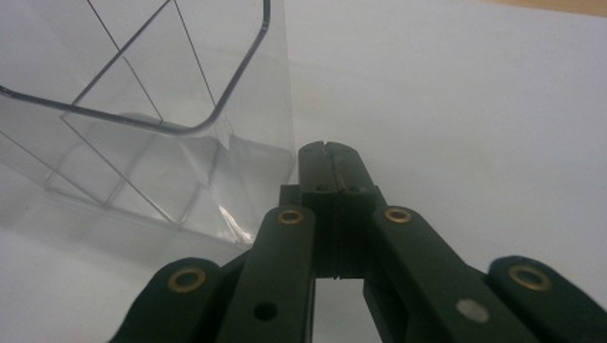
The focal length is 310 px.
the spot at (143,255) distance from lens ... 0.143 metres
distance from the spot at (153,259) to the spot at (530,52) ... 0.260 metres
the spot at (394,247) camera depth ... 0.064 metres
the spot at (530,52) z-depth ... 0.207 metres
nearest to cam (the spot at (284,257)|the spot at (331,243)) ... The spot at (284,257)
